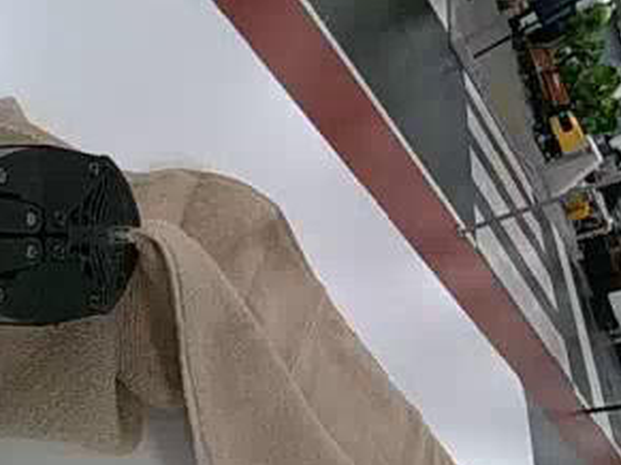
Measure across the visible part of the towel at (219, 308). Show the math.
Physical span ≈ 18.8 cm
Endpoints: (192, 431), (248, 186)
Span in pixels = √((248 − 192)² + (431 − 186)²) = 251 px
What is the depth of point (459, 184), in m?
4.081
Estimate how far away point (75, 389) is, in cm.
25.1
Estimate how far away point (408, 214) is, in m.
2.926
